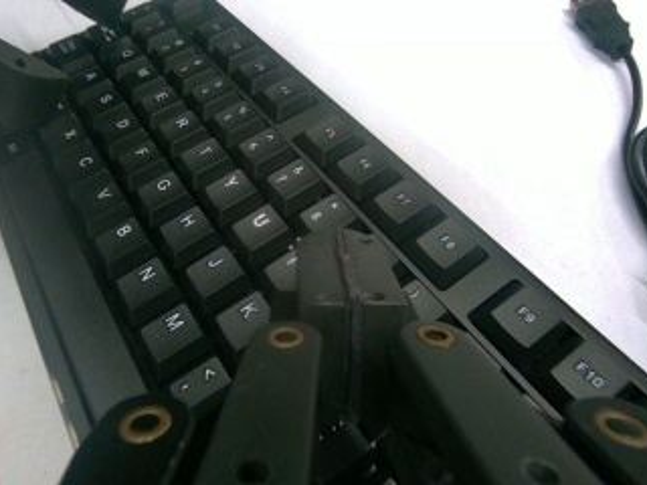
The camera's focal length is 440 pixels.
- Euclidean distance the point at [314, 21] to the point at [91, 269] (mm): 171
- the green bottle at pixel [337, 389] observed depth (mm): Not visible
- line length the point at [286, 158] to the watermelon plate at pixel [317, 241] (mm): Not in frame
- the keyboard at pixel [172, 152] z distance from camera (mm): 157
